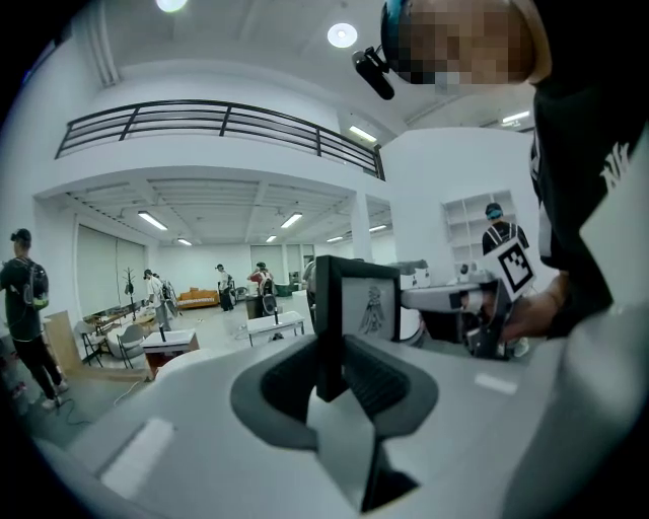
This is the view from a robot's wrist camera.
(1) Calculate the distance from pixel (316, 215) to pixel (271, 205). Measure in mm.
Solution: Looks like 1574 millimetres.
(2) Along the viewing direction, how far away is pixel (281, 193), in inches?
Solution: Its depth is about 112.7 inches.
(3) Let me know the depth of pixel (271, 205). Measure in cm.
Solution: About 340.7 centimetres.
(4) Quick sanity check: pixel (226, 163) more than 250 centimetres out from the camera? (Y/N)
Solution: N
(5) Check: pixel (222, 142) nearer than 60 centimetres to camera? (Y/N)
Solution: N
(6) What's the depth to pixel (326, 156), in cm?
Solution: 255.1 centimetres.
